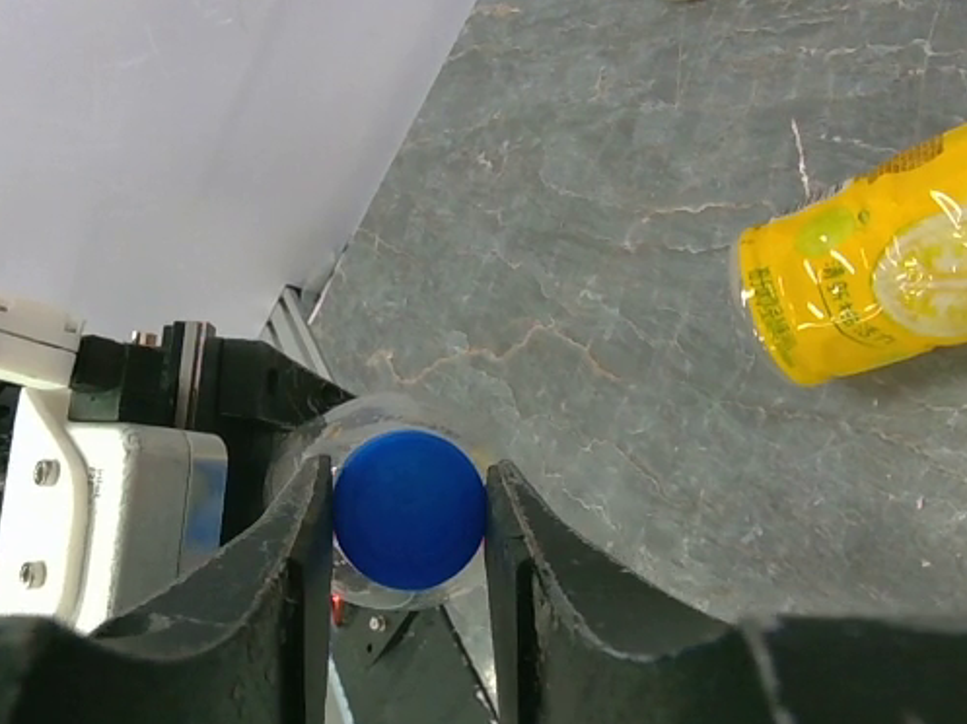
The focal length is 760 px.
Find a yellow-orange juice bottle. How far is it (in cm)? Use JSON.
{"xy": [905, 267], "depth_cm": 24.3}
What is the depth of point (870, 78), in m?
0.329
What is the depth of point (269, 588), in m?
0.086
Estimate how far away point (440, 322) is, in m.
0.553
